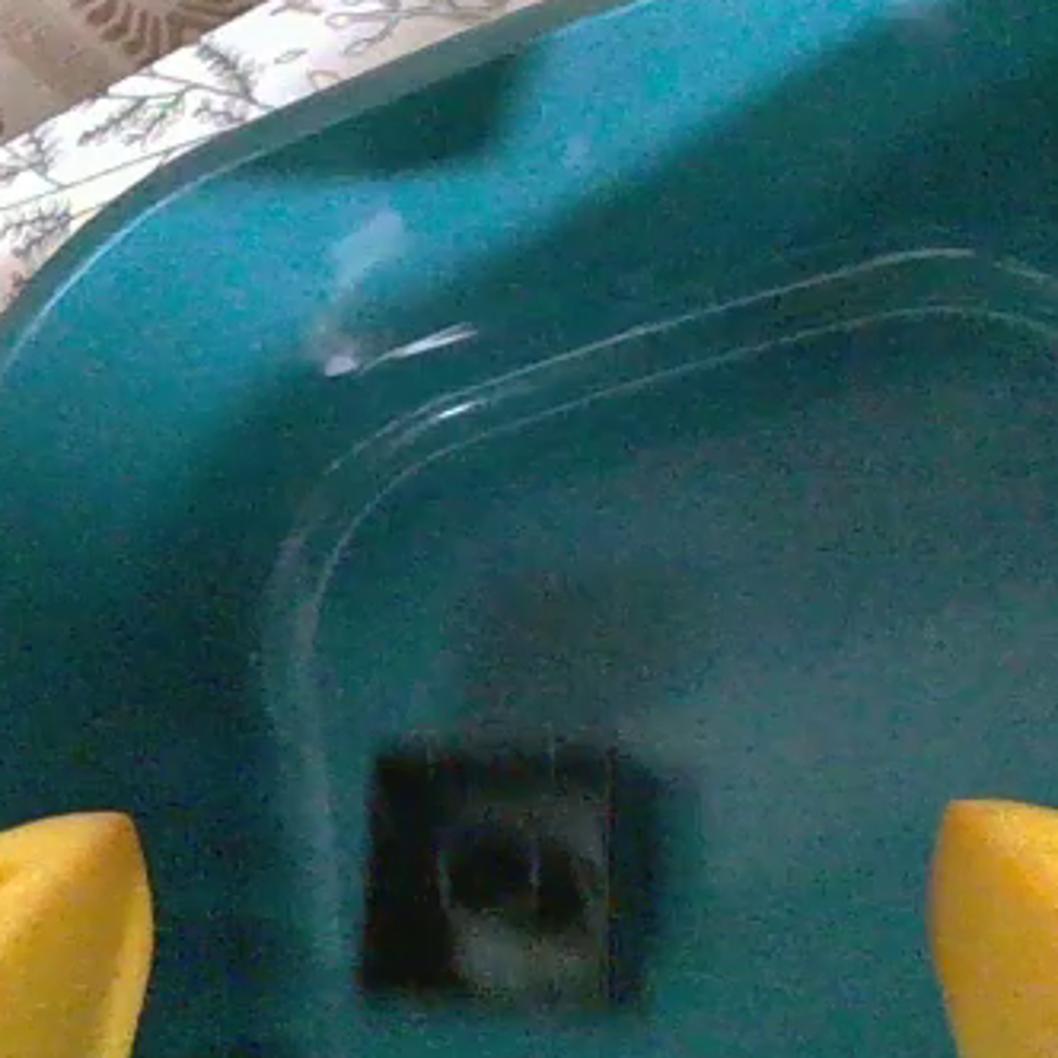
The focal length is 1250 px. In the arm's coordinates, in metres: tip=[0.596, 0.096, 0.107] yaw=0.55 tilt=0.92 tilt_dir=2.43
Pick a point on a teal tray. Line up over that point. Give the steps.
Teal tray: at (874, 364)
Where the gripper would land: (767, 904)
Offset right in the image ≈ 0.023 m
Offset up in the image ≈ 0.070 m
Image right, in the arm's axes = (cos(yaw), sin(yaw)) = (cos(0.55), sin(0.55)) = (0.853, 0.523)
Image up, in the arm's axes = (-sin(yaw), cos(yaw)) = (-0.523, 0.853)
Move = offset right * image right + offset up * image up = 0.023 * (0.853, 0.523) + 0.070 * (-0.523, 0.853) = (-0.017, 0.072) m
Target = tip + move = (0.596, 0.096) + (-0.017, 0.072) = (0.579, 0.168) m
Length of the move = sqrt((-0.017)^2 + 0.072^2) = 0.074 m
Lined up already (within 0.02 m)? 0.074 >= 0.02, so no
